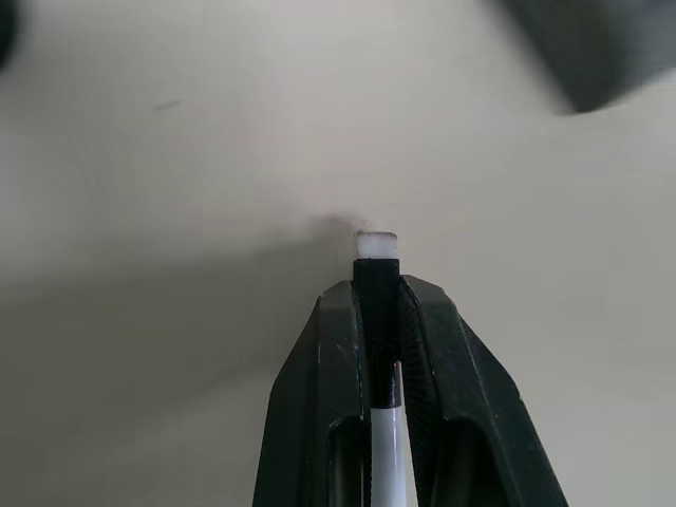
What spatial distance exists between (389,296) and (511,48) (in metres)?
0.102

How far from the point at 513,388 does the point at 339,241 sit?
2.34 inches

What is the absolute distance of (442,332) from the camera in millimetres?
71

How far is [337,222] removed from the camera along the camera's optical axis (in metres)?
0.112

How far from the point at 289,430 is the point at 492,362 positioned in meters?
0.034

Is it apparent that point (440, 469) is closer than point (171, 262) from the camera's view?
Yes

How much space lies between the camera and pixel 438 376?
6.3cm

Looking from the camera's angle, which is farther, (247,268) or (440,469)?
(247,268)

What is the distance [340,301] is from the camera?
8.3 centimetres

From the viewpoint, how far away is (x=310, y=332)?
0.252 feet

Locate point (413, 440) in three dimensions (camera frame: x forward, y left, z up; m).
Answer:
(0.071, -0.013, -0.032)

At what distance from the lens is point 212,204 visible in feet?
0.349

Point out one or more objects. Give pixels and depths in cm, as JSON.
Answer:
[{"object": "white marker", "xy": [386, 423], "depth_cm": 9.0}]

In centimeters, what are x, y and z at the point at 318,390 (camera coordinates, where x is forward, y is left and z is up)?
(6.3, 0.3, -2.0)

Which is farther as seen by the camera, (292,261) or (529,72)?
(529,72)

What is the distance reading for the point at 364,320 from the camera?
0.301 feet

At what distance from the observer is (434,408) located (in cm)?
6.0

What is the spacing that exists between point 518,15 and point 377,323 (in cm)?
11.5
